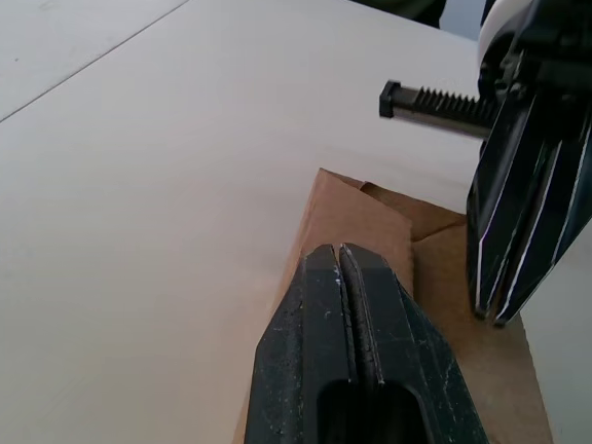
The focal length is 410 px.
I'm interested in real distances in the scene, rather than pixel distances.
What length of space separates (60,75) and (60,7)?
0.439ft

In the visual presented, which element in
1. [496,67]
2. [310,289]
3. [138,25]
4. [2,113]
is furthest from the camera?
[138,25]

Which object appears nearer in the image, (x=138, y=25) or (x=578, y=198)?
(x=578, y=198)

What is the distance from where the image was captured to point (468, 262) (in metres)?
0.10

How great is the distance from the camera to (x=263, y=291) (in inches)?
6.95

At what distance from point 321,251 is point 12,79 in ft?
0.90

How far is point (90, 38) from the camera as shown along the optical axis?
327mm

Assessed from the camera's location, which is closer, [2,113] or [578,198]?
[578,198]

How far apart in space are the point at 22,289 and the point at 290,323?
13.6 centimetres

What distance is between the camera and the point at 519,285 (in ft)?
0.31

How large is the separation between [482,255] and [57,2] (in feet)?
1.41

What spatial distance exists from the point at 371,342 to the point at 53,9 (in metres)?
0.42

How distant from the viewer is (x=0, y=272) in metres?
0.16

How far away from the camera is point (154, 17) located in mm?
386

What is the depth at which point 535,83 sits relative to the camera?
11.8cm

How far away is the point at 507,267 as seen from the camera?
0.10 m

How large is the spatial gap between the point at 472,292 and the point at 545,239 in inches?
0.84

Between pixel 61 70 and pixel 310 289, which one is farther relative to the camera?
pixel 61 70

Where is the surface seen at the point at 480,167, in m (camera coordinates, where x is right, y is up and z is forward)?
(0.053, 0.016, 0.115)

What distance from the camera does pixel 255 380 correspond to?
0.199ft

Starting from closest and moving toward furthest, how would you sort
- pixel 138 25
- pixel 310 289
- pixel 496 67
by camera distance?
1. pixel 310 289
2. pixel 496 67
3. pixel 138 25

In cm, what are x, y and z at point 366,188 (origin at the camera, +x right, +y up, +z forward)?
(2.5, 1.2, 14.2)

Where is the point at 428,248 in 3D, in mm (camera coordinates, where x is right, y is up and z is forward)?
(41, -8, 123)
